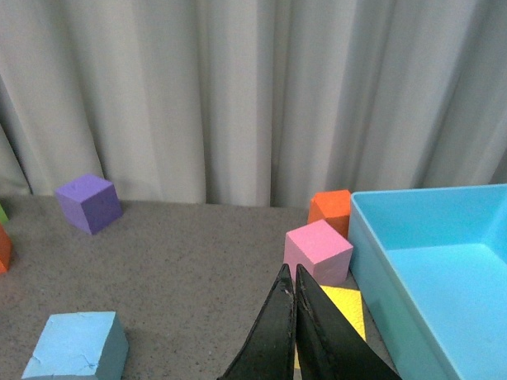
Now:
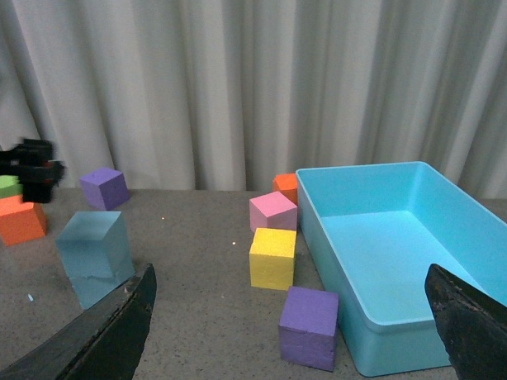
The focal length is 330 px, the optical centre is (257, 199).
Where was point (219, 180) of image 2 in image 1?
[237, 193]
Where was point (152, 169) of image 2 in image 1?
[151, 177]
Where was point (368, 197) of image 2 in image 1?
[437, 227]
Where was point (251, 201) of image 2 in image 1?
[288, 234]
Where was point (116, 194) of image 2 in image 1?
[103, 211]
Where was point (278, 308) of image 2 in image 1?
out of view
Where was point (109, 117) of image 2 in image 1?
[96, 109]
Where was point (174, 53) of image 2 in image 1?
[185, 24]
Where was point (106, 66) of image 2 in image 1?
[90, 40]
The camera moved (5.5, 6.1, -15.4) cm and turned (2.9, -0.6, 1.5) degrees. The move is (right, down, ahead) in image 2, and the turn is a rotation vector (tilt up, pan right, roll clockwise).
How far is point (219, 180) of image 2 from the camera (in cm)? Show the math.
Match in image 1: (237, 193)
Lens distortion: small
Without the rotation = (237, 193) rotated by (-2.9, 0.6, -1.5) degrees = (241, 210)
Parallax in y = 210 - 180 = 30 px
Pixels from centre = 210 - 199 = 11 px
Depth = (focal length × move down - pixels from centre × move ahead) / parallax = (330 × 6.1 - 11 × (-15.4)) / 30 = (2013 - (-169.4)) / 30 = 2182.4 / 30 = 72.7 cm
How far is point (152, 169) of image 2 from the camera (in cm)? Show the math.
Match in image 1: (151, 177)
Lens distortion: small
Without the rotation = (151, 177) rotated by (-2.9, 0.6, -1.5) degrees = (155, 196)
Parallax in y = 196 - 169 = 27 px
Pixels from centre = 196 - 199 = -3 px
Depth = (focal length × move down - pixels from centre × move ahead) / parallax = (330 × 6.1 - (-3) × (-15.4)) / 27 = (2013 - 46.2) / 27 = 1966.8 / 27 = 72.8 cm
